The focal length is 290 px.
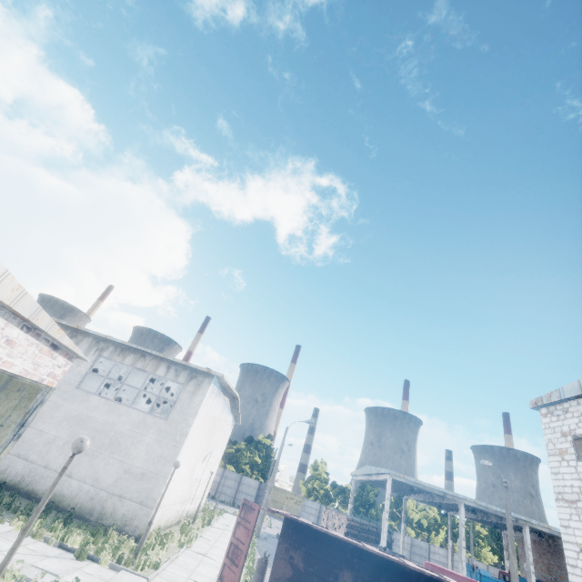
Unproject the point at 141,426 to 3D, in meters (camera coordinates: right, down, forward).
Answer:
(-8.02, 7.24, 15.60)

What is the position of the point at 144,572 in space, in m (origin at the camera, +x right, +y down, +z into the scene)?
(-5.29, 10.14, 10.48)

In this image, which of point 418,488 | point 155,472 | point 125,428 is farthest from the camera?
point 418,488

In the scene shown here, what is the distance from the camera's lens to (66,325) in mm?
17953

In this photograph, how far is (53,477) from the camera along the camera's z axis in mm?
14070

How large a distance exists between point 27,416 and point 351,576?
10849 mm

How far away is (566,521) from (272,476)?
2121cm

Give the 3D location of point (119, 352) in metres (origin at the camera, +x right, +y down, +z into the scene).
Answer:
(-10.40, 3.72, 17.66)

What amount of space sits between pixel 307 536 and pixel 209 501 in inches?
1303

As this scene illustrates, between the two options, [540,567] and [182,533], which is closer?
[182,533]

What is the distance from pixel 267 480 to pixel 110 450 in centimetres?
3816

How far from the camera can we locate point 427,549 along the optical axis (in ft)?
152

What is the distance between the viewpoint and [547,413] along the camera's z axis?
14750mm

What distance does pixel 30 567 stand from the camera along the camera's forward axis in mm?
8211

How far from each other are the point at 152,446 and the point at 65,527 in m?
4.17

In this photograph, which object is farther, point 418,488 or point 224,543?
point 418,488

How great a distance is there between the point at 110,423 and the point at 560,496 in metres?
21.9

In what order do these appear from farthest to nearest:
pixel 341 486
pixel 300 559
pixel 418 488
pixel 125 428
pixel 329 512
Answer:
pixel 341 486, pixel 418 488, pixel 329 512, pixel 125 428, pixel 300 559

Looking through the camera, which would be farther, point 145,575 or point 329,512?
point 329,512

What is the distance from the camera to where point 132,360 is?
57.3 feet

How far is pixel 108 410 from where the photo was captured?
52.1 feet

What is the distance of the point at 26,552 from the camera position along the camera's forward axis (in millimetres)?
8953

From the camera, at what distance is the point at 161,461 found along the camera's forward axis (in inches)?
583
